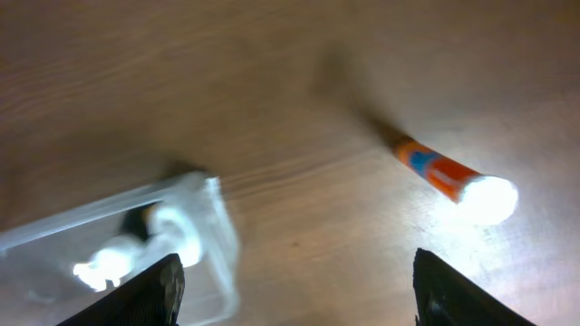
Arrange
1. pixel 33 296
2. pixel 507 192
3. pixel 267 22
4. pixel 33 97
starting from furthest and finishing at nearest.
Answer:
pixel 33 296
pixel 33 97
pixel 267 22
pixel 507 192

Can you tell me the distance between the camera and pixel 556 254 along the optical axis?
0.359 metres

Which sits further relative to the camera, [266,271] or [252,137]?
[266,271]

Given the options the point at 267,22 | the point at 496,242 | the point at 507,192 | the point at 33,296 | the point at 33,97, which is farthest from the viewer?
the point at 33,296

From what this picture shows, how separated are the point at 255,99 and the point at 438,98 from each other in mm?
193

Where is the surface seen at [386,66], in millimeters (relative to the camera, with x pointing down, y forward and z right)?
(-98, 300, 101)

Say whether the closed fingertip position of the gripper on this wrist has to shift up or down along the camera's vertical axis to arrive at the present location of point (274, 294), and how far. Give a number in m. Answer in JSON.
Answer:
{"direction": "down", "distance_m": 0.136}

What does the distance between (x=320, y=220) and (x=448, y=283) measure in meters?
0.276

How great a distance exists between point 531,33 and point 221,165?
0.346 meters

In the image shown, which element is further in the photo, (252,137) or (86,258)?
(86,258)

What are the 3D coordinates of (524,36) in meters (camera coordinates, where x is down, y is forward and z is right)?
(-0.126, 0.292, 0.237)

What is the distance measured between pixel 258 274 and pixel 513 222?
12.37 inches

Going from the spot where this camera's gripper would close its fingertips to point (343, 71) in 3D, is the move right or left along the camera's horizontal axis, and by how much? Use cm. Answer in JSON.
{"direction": "right", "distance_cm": 5.8}

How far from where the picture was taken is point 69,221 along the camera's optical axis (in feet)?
1.148

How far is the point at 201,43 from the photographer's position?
29.5cm

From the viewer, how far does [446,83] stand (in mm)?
304

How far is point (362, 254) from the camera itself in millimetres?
359

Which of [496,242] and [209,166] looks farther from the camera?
[496,242]

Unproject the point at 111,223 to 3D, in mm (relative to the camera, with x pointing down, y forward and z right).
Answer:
(74, 350, -211)

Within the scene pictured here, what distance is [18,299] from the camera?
382 mm

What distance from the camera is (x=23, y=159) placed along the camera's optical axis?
330mm

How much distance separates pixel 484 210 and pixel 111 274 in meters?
0.281

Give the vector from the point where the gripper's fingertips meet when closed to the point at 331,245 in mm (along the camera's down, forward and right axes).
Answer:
(67, 261, 53)

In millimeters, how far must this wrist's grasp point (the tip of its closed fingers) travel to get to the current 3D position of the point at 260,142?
236

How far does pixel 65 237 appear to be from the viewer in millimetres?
356

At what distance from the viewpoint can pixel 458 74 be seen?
30.2cm

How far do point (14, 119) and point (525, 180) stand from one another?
0.573 metres
